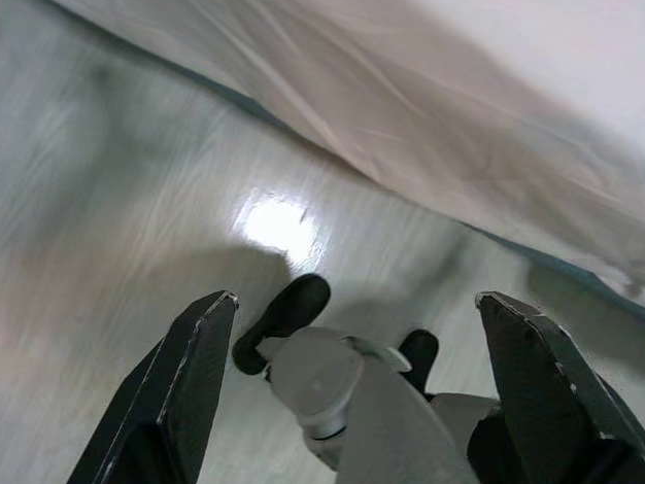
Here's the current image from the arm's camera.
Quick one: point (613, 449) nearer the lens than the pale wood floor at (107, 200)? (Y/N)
Y
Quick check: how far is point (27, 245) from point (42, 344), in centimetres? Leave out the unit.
14.4
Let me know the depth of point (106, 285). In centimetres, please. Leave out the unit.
61.7
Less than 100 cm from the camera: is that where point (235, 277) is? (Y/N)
Y
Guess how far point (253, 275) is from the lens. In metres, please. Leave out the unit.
0.661
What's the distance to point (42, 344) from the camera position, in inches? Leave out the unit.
23.9
